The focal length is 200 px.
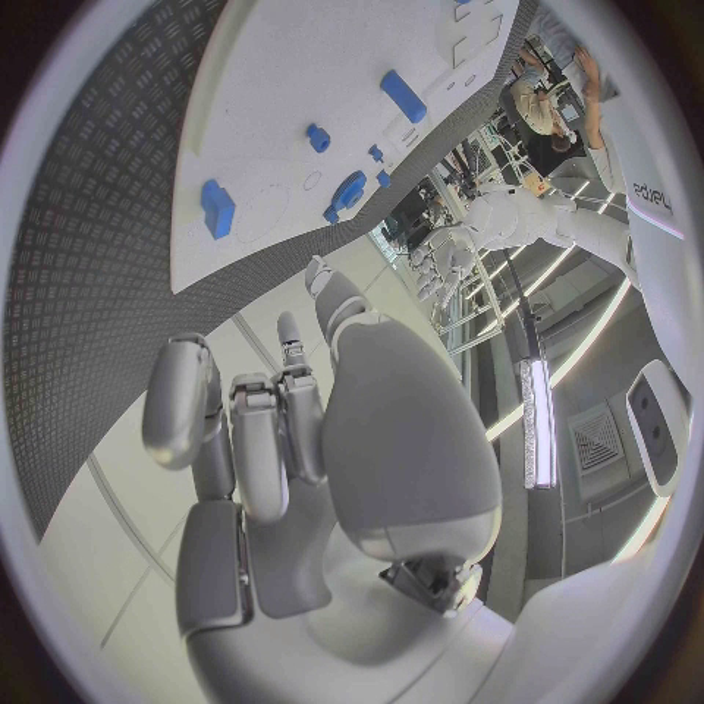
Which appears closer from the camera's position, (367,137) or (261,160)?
(261,160)

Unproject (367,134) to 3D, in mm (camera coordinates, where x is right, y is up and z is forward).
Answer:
(27, 202, 174)

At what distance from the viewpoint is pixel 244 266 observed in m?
0.24

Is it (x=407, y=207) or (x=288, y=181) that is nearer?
(x=288, y=181)

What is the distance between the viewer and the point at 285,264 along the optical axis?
0.37 m

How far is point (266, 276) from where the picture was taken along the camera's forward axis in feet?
1.11

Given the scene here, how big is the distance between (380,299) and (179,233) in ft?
4.57

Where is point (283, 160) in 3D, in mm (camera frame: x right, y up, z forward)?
(-49, 126, 129)

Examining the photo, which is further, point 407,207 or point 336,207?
point 407,207

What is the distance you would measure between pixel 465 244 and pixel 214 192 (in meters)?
0.41

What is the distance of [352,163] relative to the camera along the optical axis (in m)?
0.22

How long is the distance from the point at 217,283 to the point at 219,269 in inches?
1.32

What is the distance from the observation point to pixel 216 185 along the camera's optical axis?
0.09 meters

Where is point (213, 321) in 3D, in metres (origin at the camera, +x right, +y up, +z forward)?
(-0.216, 0.041, 0.284)

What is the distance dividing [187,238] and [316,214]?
206mm

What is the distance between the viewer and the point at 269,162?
11.9 cm

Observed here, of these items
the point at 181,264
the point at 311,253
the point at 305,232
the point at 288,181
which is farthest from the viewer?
the point at 311,253

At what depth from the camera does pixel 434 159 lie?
0.46 m

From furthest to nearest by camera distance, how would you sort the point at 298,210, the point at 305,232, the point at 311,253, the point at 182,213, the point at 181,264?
the point at 311,253, the point at 305,232, the point at 298,210, the point at 181,264, the point at 182,213

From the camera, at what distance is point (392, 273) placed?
1.47 meters

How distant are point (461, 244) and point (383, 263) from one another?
1.26 metres

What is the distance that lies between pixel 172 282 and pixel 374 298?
1.35 metres

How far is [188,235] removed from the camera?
111mm
